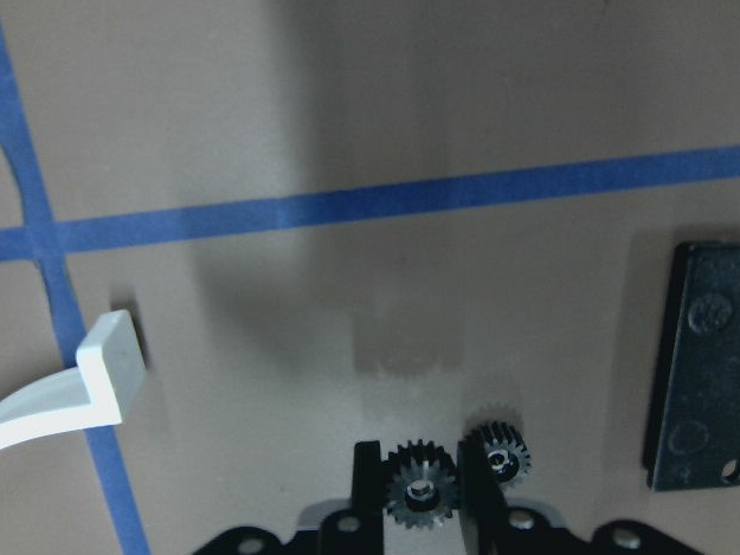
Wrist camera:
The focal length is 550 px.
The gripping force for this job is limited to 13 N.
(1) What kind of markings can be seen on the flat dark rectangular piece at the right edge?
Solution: Round circular marks
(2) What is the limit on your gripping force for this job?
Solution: My gripping force is limited to 13 N.
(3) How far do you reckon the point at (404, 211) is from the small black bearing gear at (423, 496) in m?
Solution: Straight line: 0.081 metres.
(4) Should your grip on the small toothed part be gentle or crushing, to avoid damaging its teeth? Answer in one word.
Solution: Gentle
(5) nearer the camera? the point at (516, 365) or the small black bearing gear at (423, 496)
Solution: The small black bearing gear at (423, 496) is nearer the lens.
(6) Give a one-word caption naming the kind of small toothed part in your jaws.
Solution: Gear
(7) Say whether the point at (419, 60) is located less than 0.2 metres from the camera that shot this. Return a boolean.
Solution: True
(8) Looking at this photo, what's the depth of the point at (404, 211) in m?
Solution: Approximately 0.168 metres.
